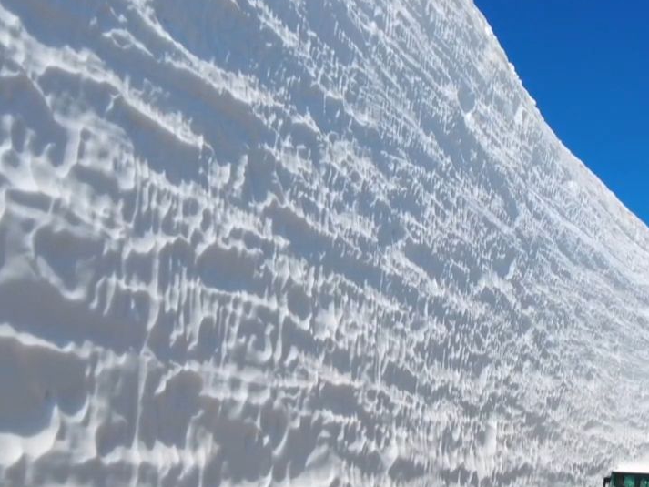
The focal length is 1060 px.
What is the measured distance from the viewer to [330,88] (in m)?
13.8

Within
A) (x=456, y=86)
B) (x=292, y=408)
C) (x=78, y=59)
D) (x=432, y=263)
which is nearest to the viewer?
(x=78, y=59)

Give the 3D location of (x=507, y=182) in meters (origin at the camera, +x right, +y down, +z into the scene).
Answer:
(4.07, -1.36, 23.33)

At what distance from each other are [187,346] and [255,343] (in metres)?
1.35

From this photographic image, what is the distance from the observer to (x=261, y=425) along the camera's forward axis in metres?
9.98

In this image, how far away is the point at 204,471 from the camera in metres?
8.88

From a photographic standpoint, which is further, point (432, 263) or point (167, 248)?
point (432, 263)

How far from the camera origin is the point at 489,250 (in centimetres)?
2055

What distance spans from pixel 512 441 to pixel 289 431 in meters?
9.72

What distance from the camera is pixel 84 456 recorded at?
7.36m

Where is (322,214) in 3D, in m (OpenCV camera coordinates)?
(-0.01, -0.34, 12.55)

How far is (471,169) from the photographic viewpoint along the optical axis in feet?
67.7

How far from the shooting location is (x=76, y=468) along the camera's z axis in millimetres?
7273

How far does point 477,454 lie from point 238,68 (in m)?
8.77

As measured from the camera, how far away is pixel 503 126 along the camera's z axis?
81.6 feet

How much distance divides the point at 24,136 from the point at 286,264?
427cm

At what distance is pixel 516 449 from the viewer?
1947 centimetres

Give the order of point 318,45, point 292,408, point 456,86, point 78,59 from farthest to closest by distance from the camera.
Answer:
point 456,86
point 318,45
point 292,408
point 78,59

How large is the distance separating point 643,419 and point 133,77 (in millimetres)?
24128

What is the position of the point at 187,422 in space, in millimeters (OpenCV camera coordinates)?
(-1079, 1436, 8728)

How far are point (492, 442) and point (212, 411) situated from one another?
396 inches

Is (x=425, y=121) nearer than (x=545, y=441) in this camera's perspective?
Yes

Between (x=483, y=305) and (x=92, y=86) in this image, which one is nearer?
(x=92, y=86)
